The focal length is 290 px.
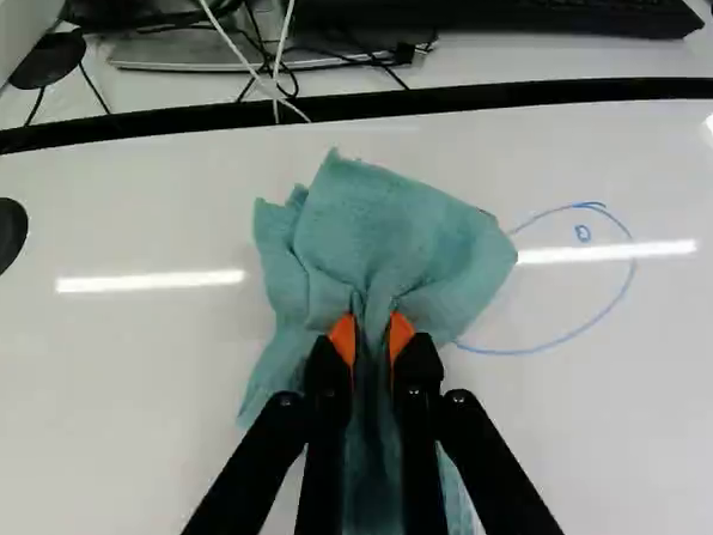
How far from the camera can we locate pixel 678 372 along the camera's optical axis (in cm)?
19.0

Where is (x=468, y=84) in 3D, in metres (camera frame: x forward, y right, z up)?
(0.283, 0.112, 0.182)

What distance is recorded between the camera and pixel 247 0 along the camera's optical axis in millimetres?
264

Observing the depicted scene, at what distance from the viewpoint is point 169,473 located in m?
0.188

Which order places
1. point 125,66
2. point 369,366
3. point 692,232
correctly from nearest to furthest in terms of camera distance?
point 369,366, point 692,232, point 125,66

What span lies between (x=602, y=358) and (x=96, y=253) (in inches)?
16.01

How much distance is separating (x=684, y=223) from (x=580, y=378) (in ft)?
0.579

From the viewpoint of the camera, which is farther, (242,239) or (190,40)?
(190,40)

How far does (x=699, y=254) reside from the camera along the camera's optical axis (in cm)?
21.9

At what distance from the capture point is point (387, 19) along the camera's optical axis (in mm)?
286

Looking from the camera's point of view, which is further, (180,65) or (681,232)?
(180,65)

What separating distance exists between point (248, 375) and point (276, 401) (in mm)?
98

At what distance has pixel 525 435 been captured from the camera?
7.24 inches

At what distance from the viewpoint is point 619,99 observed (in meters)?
0.287

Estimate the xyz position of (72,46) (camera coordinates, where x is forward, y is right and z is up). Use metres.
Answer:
(0.321, -0.312, 0.243)

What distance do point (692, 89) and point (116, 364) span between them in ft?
1.994

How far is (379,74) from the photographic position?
0.291 metres

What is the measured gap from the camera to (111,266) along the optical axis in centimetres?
24.0

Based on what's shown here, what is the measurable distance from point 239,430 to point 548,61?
44.0 centimetres

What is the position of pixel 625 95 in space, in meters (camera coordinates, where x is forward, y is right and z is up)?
(0.286, 0.285, 0.183)

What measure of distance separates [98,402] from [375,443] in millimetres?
202

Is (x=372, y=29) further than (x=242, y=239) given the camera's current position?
Yes

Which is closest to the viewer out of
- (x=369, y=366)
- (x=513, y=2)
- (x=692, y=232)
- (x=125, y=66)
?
(x=369, y=366)
